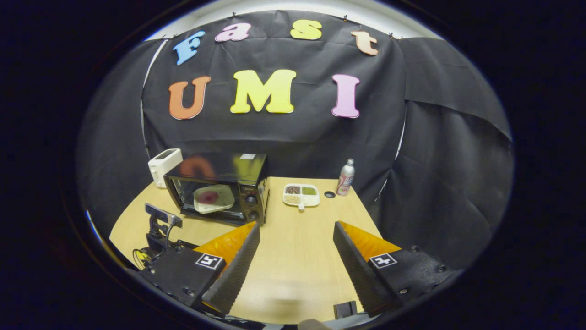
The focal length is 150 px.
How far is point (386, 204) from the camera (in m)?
0.879
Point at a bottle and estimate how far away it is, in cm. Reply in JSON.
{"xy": [346, 173], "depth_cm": 61.1}
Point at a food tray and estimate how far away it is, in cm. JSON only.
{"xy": [300, 197], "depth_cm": 61.4}
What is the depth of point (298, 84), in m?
0.655
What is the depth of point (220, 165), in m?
0.461
